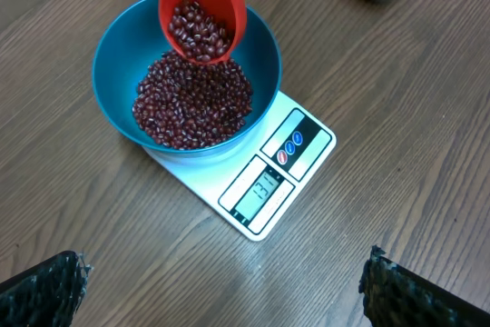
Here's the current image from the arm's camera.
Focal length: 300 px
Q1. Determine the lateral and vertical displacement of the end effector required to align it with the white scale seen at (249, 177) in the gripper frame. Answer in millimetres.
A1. 25 millimetres right and 78 millimetres down

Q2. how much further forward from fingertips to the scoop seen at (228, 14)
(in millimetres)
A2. 159 millimetres

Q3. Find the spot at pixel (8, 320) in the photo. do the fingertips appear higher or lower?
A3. higher

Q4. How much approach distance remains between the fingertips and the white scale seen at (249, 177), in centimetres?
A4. 20.4 centimetres

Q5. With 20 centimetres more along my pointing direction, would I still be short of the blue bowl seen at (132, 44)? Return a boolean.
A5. true

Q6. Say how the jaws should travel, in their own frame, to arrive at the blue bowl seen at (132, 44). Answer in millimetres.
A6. 95 millimetres left, 50 millimetres up and 250 millimetres forward

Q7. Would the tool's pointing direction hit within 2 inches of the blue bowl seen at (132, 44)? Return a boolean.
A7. false

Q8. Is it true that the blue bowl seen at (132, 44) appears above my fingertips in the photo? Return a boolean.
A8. true

